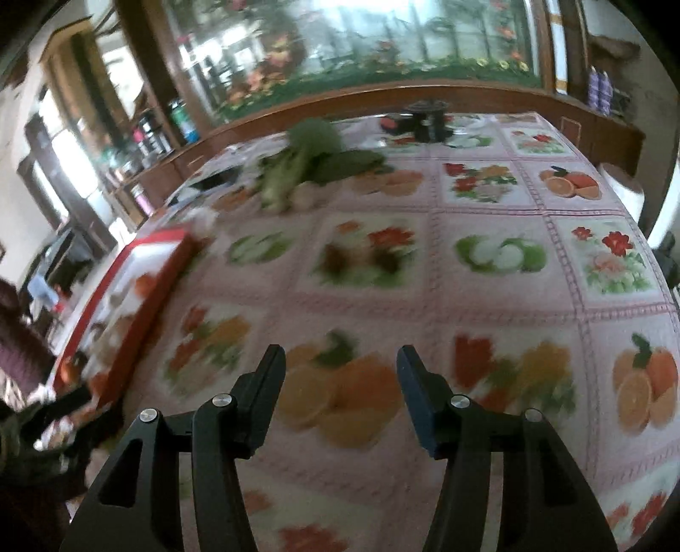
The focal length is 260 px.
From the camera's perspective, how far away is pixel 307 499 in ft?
0.371

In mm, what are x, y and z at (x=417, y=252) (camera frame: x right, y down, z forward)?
(67, -26, 212)

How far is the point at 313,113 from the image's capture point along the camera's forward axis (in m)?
1.009

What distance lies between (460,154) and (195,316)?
38.1 cm

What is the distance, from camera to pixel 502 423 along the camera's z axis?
0.063 m

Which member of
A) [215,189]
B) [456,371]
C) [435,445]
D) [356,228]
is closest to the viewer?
[435,445]

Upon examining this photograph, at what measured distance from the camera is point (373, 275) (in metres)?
0.206

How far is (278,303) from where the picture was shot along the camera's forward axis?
21.3cm

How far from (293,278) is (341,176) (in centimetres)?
17.2

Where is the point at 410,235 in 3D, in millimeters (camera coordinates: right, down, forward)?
(65, -43, 226)

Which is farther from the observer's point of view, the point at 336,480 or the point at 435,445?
the point at 336,480

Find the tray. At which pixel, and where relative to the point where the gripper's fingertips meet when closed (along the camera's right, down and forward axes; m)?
(140, 314), offset (-0.208, -0.003, 0.087)

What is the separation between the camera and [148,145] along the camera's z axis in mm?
1240

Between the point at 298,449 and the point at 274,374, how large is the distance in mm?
76

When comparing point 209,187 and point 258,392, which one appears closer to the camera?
point 258,392

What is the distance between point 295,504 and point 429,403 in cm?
11.4

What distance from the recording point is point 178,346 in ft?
0.692

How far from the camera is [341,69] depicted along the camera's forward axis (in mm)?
891
